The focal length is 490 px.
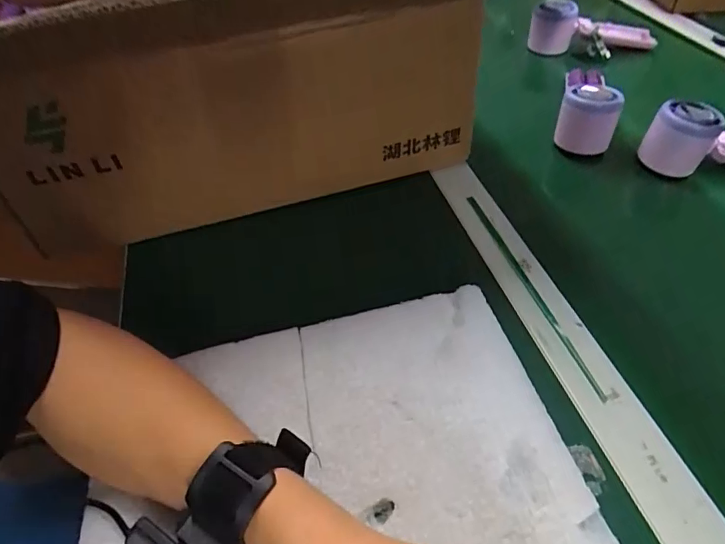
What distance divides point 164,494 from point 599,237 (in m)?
0.548

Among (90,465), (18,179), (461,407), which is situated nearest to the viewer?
(90,465)

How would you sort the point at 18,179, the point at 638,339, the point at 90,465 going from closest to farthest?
the point at 90,465, the point at 18,179, the point at 638,339

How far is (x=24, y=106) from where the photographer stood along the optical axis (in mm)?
328

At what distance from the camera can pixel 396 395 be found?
1.054ft

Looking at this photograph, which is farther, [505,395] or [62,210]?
[62,210]

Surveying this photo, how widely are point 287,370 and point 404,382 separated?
0.080 meters

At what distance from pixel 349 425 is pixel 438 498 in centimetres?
6.7

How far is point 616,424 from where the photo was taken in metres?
0.313

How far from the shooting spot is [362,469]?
0.291m

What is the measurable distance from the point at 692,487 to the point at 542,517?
0.324 feet

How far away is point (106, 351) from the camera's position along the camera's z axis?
0.928ft

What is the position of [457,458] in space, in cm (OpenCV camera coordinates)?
(5.7, 11.1, 29.3)

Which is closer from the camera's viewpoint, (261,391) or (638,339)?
(261,391)

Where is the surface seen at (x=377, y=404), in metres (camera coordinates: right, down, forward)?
(0.009, 0.085, 0.317)

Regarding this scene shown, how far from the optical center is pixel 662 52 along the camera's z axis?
2.281ft

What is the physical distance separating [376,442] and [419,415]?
1.30 inches

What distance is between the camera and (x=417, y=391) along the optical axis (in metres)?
0.323

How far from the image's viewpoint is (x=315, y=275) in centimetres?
52.2

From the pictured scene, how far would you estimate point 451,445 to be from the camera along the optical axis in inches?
11.75

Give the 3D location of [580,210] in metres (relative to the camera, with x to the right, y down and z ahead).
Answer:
(0.259, -0.073, 0.584)

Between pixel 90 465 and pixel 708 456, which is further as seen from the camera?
pixel 708 456
